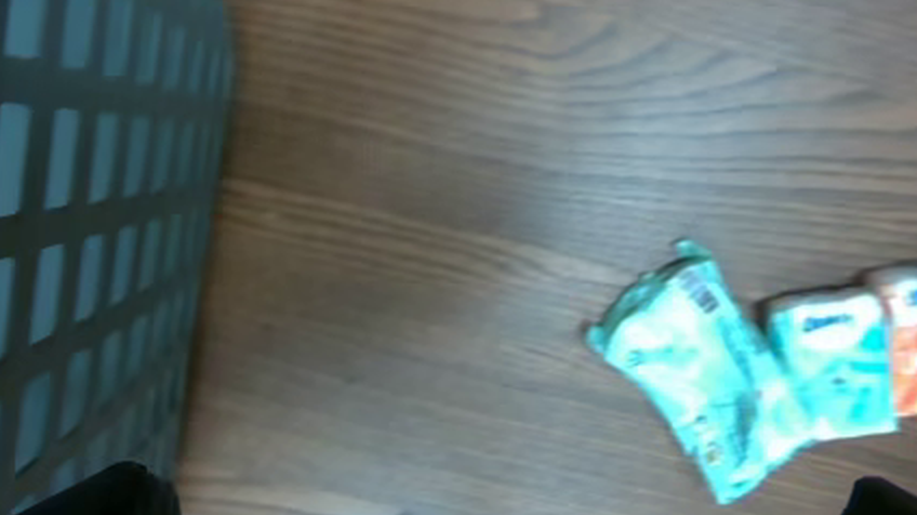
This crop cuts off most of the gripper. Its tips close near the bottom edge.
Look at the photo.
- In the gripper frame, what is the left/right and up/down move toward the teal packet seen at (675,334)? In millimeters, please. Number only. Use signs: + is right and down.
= [90, 122]
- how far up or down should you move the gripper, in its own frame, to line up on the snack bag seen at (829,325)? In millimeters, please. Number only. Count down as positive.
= 116
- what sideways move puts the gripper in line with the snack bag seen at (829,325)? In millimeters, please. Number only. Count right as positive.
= 168
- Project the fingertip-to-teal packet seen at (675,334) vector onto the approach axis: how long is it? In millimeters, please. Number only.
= 238
